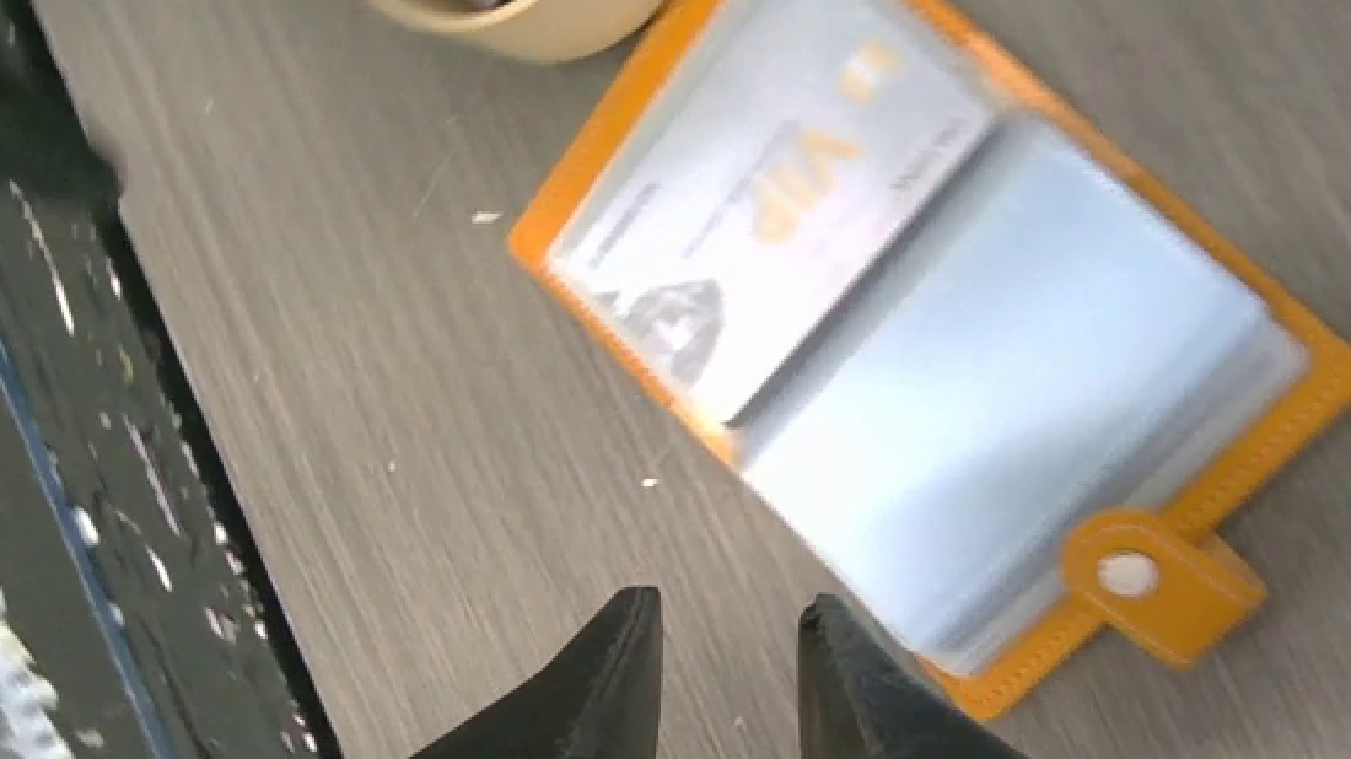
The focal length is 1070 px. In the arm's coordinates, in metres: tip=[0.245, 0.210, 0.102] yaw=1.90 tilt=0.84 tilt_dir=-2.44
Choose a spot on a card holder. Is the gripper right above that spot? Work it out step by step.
Card holder: at (949, 364)
Going straight down, the gripper lands at: (869, 537)
Error right in the image ≈ 0.015 m
Error up in the image ≈ 0.036 m
Image right, in the arm's axes = (cos(yaw), sin(yaw)) = (cos(1.90), sin(1.90)) = (-0.323, 0.946)
Image up, in the arm's axes = (-sin(yaw), cos(yaw)) = (-0.946, -0.323)
Move = error right × image right + error up × image up = 0.015 × (-0.323, 0.946) + 0.036 × (-0.946, -0.323) = (-0.039, 0.003) m
Goal = tip + move = (0.245, 0.210) + (-0.039, 0.003) = (0.206, 0.213) m
Distance to move = √((-0.039)² + 0.003²) = 0.039 m
Lined up (within 0.02 m)? 0.039 ≥ 0.02, so no
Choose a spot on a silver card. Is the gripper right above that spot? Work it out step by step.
Silver card: at (819, 116)
Going straight down, the gripper lands at: (869, 537)
Error right in the image ≈ -0.013 m
Error up in the image ≈ 0.087 m
Image right, in the arm's axes = (cos(yaw), sin(yaw)) = (cos(1.90), sin(1.90)) = (-0.323, 0.946)
Image up, in the arm's axes = (-sin(yaw), cos(yaw)) = (-0.946, -0.323)
Move = error right × image right + error up × image up = -0.013 × (-0.323, 0.946) + 0.087 × (-0.946, -0.323) = (-0.078, -0.040) m
Goal = tip + move = (0.245, 0.210) + (-0.078, -0.040) = (0.167, 0.170) m
Distance to move = √((-0.078)² + (-0.040)²) = 0.088 m
Lined up (within 0.02 m)? 0.088 ≥ 0.02, so no
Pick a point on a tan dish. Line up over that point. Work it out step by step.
Tan dish: at (593, 1)
Going straight down, the gripper lands at: (869, 537)
Error right in the image ≈ -0.054 m
Error up in the image ≈ 0.108 m
Image right, in the arm's axes = (cos(yaw), sin(yaw)) = (cos(1.90), sin(1.90)) = (-0.323, 0.946)
Image up, in the arm's axes = (-sin(yaw), cos(yaw)) = (-0.946, -0.323)
Move = error right × image right + error up × image up = -0.054 × (-0.323, 0.946) + 0.108 × (-0.946, -0.323) = (-0.085, -0.086) m
Goal = tip + move = (0.245, 0.210) + (-0.085, -0.086) = (0.160, 0.124) m
Distance to move = √((-0.085)² + (-0.086)²) = 0.121 m
Already lined up (within 0.02 m)? 0.121 ≥ 0.02, so no
